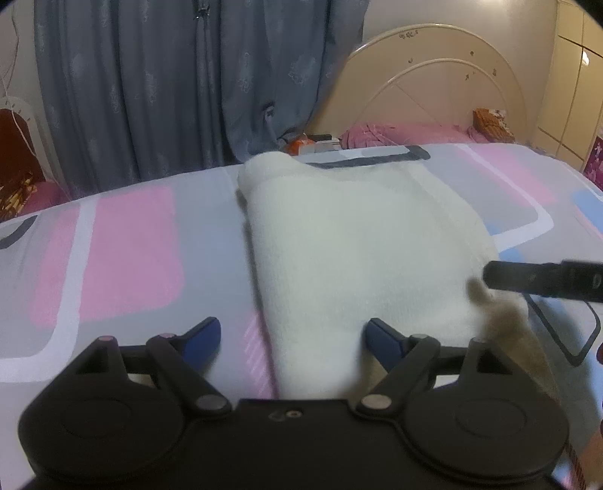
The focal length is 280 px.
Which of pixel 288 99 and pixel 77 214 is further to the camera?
pixel 288 99

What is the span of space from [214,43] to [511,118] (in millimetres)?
1860

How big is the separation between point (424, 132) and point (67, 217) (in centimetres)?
142.7

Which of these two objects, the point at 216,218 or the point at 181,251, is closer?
the point at 181,251

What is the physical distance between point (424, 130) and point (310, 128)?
615 millimetres

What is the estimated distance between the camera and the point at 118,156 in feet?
2.823

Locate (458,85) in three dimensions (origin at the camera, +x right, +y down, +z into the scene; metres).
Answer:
(0.866, -0.922, 1.085)

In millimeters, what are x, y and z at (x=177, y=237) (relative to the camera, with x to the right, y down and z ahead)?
(-88, -16, 193)

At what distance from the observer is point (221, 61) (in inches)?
30.12

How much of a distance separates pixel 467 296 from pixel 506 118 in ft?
6.492

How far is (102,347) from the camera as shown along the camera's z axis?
79 mm

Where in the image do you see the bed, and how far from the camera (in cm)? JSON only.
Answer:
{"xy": [124, 241], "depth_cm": 18.9}

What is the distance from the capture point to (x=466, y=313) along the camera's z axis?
0.148 metres

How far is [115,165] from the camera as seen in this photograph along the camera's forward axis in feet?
2.868

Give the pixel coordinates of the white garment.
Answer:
(351, 256)

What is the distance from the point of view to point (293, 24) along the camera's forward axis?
73.0 centimetres

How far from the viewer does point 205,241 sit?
0.628ft

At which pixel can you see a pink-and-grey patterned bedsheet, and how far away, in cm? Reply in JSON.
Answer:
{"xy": [113, 256], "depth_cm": 17.8}

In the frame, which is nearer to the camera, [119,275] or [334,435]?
[334,435]

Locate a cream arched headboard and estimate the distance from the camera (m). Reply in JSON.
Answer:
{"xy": [433, 79], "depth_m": 1.048}

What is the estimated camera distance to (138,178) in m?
0.955
